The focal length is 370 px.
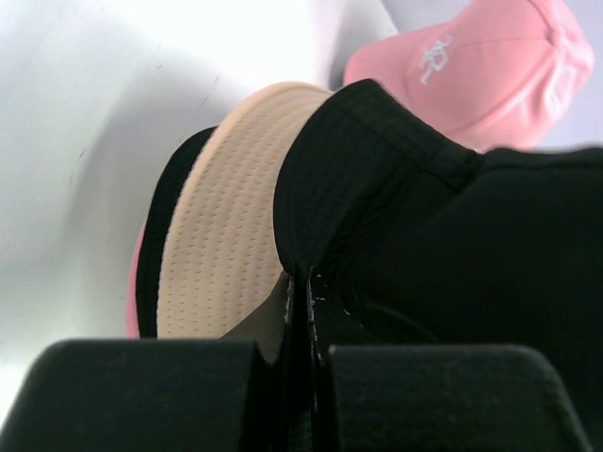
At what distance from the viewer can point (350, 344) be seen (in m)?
0.03

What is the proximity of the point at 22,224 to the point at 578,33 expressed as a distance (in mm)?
511

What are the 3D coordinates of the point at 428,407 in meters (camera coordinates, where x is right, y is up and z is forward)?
(0.010, -0.015, 0.031)

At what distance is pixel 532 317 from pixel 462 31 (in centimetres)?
32.6

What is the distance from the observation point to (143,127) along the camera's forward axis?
0.917 ft

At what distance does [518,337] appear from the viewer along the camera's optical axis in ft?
0.51

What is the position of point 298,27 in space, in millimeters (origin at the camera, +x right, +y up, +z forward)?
(-8, 240, 435)

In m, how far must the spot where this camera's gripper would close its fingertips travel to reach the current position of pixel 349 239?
0.04

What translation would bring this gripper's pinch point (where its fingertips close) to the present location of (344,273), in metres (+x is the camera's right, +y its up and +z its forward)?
(0.021, -0.004, 0.026)

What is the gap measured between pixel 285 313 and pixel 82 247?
20.3 cm

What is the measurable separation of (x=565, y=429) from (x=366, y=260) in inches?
5.77

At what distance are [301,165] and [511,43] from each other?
0.30m

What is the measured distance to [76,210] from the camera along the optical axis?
240mm

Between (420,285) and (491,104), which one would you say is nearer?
(420,285)

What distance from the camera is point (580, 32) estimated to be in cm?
38.3

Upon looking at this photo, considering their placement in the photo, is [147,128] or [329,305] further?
[147,128]

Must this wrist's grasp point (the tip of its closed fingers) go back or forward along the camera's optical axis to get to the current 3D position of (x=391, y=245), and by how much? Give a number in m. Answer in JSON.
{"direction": "forward", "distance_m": 0.026}

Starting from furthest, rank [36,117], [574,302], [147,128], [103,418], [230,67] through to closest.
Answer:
1. [230,67]
2. [147,128]
3. [36,117]
4. [574,302]
5. [103,418]

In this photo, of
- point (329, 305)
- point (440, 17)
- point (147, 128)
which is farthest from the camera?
point (440, 17)

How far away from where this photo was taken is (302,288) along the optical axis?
0.12 meters

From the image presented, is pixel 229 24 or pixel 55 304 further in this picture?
pixel 229 24

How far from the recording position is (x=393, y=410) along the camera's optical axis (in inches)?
1.20

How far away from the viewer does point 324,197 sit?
17.5cm

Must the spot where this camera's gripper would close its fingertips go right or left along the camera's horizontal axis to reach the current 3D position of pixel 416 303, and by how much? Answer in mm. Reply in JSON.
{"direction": "right", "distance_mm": 53}

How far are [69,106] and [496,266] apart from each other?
0.27 m

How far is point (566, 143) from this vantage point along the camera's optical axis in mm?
844

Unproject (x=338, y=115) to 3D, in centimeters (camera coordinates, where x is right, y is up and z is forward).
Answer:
(1.7, 5.6, 18.1)
